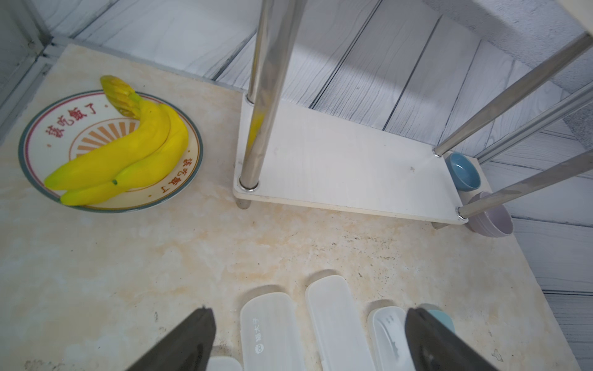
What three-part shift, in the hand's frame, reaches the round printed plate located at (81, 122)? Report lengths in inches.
Left 12.4 in, up 1.7 in and forward 9.6 in
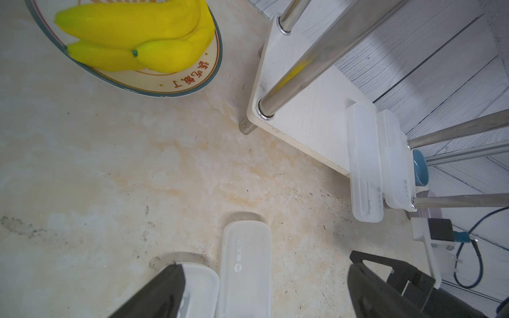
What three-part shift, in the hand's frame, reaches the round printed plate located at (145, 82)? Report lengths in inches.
Left 5.5 in, up 3.1 in and forward 7.0 in
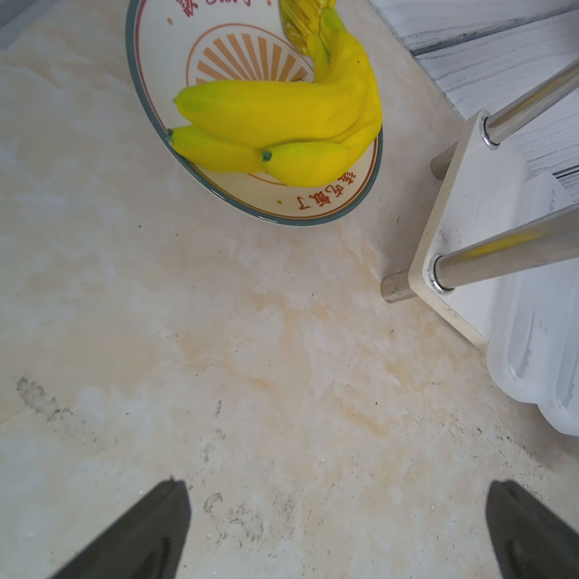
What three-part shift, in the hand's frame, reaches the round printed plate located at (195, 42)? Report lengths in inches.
Left 3.8 in, up 5.6 in and forward 9.0 in
